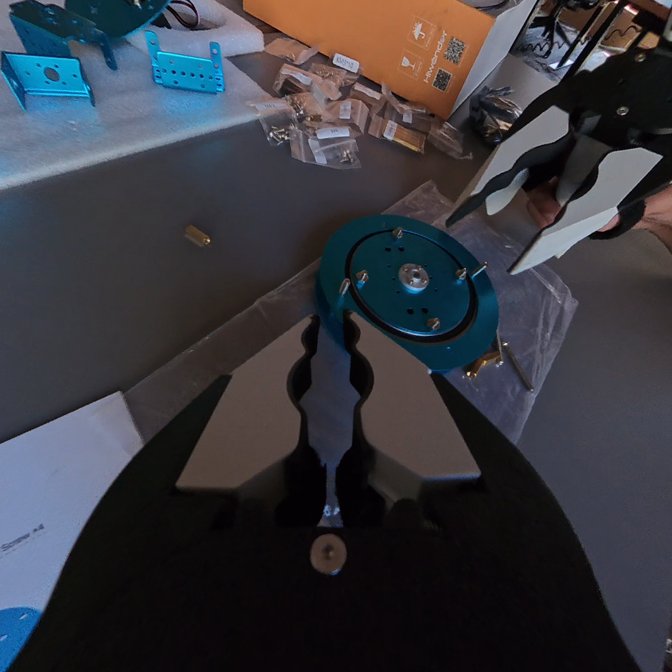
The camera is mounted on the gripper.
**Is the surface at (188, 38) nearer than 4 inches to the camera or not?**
No

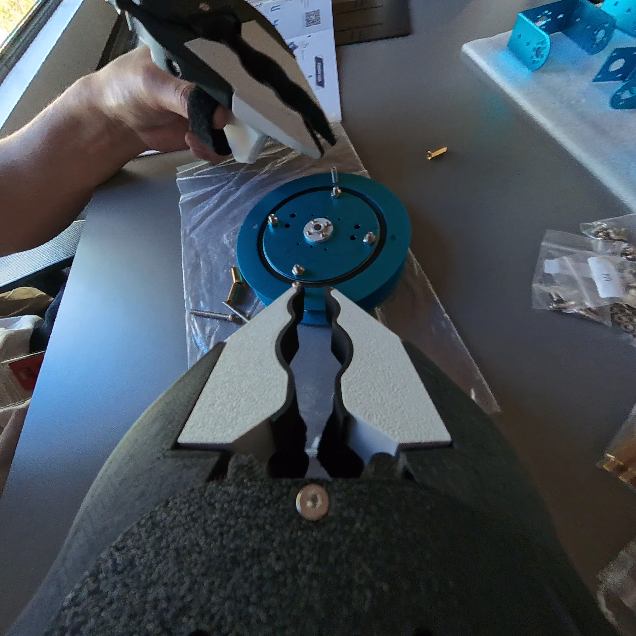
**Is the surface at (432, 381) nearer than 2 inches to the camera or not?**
No

